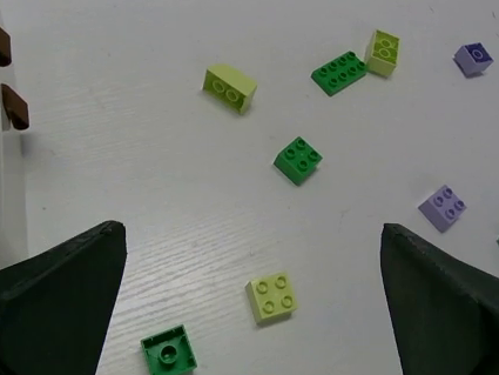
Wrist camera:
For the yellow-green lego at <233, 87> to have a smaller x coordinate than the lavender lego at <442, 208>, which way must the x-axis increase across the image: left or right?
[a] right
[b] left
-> a
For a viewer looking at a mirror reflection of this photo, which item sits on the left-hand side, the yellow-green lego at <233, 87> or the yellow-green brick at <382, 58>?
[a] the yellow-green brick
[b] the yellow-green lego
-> a
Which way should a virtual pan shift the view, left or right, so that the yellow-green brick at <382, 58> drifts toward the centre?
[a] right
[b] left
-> a
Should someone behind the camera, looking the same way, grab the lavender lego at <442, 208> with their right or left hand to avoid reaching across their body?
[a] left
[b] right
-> b
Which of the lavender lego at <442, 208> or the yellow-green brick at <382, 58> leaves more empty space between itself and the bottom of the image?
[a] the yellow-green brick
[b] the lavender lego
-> a
